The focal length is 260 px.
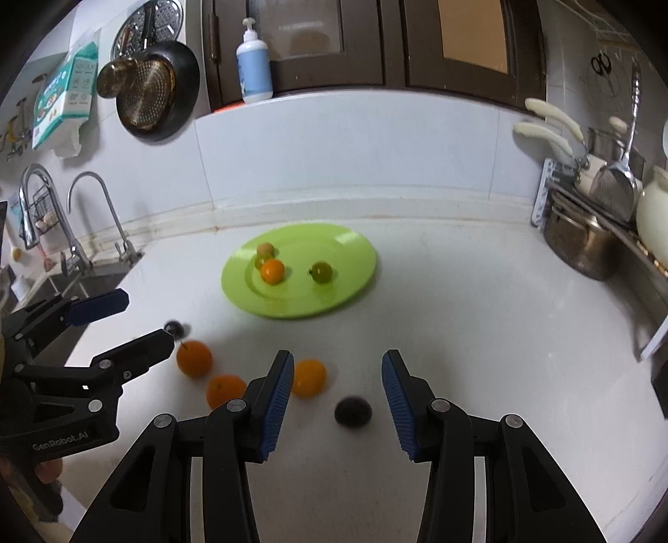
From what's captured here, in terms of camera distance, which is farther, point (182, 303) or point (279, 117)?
point (279, 117)

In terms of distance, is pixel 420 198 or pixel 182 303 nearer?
pixel 182 303

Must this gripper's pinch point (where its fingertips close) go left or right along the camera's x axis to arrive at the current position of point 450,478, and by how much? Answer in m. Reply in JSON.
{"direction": "right", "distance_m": 0.026}

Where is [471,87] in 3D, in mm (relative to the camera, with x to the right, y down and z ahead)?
(274, -407, 353)

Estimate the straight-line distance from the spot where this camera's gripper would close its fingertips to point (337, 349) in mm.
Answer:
132

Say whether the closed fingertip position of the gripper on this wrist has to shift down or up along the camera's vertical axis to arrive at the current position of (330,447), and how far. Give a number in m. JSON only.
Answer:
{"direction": "down", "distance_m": 0.093}

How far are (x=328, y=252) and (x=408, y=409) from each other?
327mm

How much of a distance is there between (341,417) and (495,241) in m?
0.413

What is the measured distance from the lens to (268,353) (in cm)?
25.7

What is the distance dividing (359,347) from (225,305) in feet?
0.611

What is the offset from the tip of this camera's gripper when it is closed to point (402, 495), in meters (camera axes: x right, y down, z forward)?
(0.048, 0.120, 0.013)

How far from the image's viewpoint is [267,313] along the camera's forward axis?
0.278 m

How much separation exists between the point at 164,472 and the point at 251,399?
0.043 meters

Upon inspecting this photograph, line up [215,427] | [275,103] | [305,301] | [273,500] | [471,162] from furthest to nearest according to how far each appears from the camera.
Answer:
[471,162]
[275,103]
[305,301]
[273,500]
[215,427]

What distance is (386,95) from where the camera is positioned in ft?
1.125

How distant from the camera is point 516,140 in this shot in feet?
1.181

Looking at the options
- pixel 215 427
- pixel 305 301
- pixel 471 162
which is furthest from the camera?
pixel 471 162

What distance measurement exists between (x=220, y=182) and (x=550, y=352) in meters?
0.614

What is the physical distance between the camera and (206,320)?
0.297 m

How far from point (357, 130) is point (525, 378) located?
1.453 ft

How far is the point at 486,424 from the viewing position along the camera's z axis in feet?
0.222

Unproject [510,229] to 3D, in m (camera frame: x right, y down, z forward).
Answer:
(0.363, -0.122, 0.443)

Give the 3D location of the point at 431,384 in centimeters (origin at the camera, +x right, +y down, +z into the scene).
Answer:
(8.8, 9.1, 21.8)

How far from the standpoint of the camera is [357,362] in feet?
0.801

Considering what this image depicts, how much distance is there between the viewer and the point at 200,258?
420 millimetres

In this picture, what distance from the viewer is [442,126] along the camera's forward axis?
1.213 feet

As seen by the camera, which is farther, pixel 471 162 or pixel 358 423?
pixel 471 162
